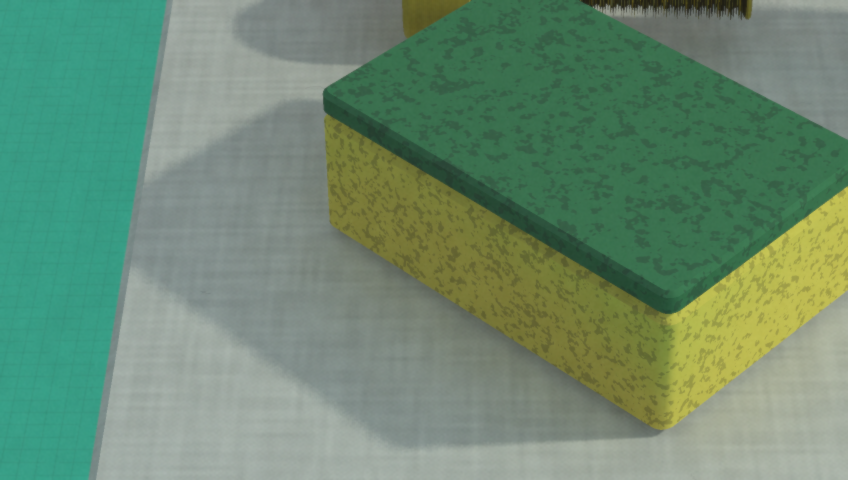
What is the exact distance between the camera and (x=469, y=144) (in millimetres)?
511

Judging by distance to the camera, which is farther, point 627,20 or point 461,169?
point 627,20

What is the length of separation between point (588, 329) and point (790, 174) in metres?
0.052

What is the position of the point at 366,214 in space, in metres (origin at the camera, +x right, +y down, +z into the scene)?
(-0.012, -0.006, 0.536)

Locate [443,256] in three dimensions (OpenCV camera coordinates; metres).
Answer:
(0.004, 0.003, 0.522)

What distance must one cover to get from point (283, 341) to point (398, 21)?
0.120 meters

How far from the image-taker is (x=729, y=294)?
0.490 meters

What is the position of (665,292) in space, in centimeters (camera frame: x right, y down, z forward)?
(4.6, 1.0, 47.5)

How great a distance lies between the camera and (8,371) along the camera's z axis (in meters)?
1.737

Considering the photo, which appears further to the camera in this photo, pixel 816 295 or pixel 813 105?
pixel 813 105

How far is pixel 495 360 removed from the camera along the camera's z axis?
0.516m

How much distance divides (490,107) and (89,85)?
4.942 ft

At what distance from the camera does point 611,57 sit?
1.751ft

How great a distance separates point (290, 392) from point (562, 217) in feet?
0.223

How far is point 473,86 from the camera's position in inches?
20.73

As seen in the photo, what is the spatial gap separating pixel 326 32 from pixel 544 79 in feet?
0.316

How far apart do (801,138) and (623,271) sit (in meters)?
0.056

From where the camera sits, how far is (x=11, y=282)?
1811mm

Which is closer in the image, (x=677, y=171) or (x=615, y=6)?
(x=677, y=171)

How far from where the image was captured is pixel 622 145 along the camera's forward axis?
51.0 centimetres

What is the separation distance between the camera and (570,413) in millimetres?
504
